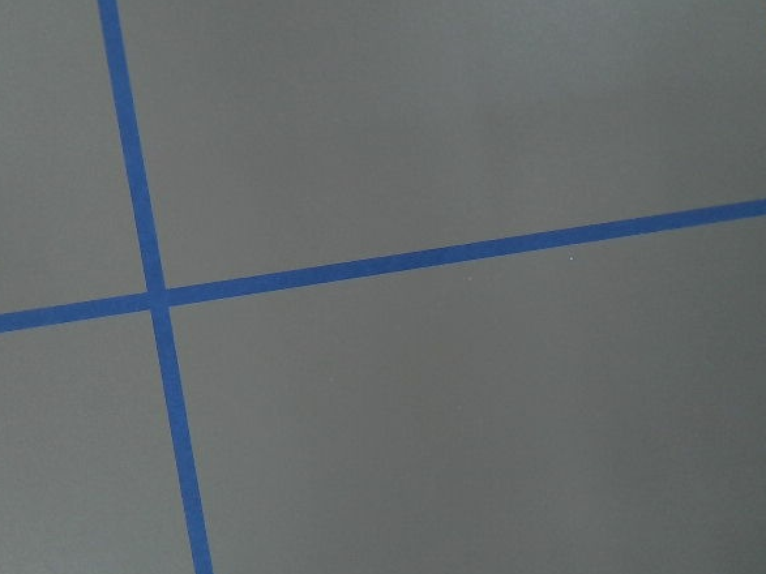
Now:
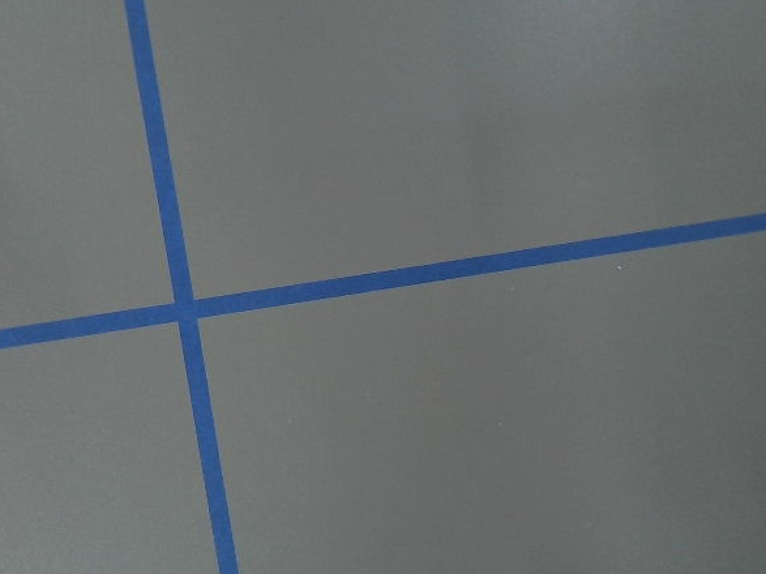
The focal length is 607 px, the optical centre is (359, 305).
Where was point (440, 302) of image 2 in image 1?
[401, 291]
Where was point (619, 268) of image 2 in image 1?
[572, 258]
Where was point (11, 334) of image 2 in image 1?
out of view
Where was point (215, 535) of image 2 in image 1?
[186, 514]
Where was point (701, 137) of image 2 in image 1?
[650, 134]
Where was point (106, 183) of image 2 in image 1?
[81, 178]
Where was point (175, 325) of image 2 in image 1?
[147, 313]
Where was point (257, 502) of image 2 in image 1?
[226, 483]
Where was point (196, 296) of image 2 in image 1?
[167, 286]
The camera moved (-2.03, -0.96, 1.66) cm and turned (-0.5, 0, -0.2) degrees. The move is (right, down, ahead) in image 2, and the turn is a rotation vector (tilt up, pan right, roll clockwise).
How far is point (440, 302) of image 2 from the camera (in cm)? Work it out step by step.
In image 1: (401, 291)
Lens distortion: small
Corrected for the turn = (401, 291) rotated by (0.5, 0, 0.2) degrees = (401, 286)
Disparity in x = 401 - 440 = -39 px
Pixels from centre = 401 - 359 = 42 px
Depth = (focal length * move right - pixels from centre * move ahead) / disparity = (607 * (-2.03) - 42 * 1.66) / (-39) = (-1232.21 - 69.72) / (-39) = -1301.93 / (-39) = 33.4 cm
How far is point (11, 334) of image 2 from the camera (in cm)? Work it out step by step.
In image 1: out of view, so can't triangulate
Depth ~ 31.5 cm
